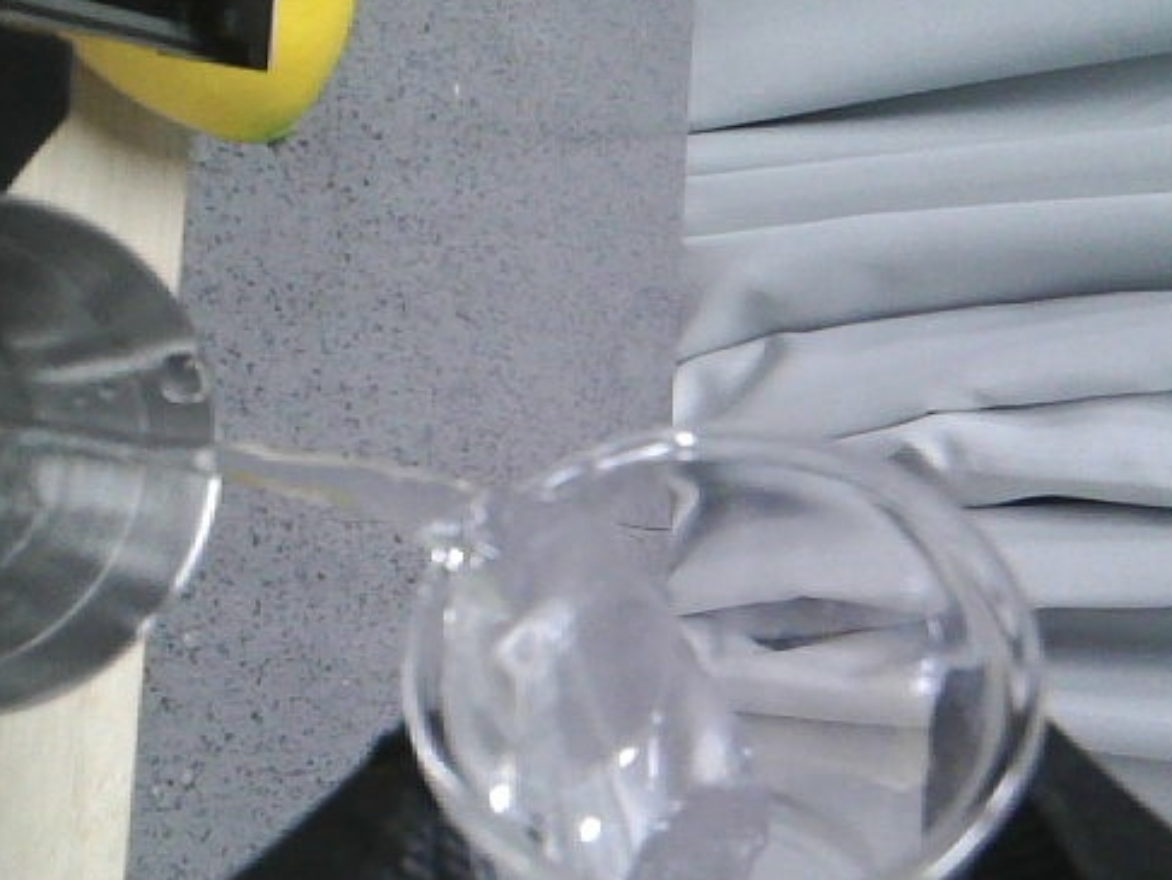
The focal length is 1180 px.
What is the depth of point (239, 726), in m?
0.33
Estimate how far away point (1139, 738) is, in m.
0.49
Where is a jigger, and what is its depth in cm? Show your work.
Pixel: (75, 543)
Edges: (85, 223), (85, 676)
Size in the image = 676 - 223 = 453 px
Real size ≈ 4.4 cm
Distance = focal length * real size / size in the image = 1180 * 4.4 / 453 = 11.5 cm
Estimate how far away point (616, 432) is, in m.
0.54
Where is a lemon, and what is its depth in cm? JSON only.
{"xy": [191, 92], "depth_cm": 24.1}
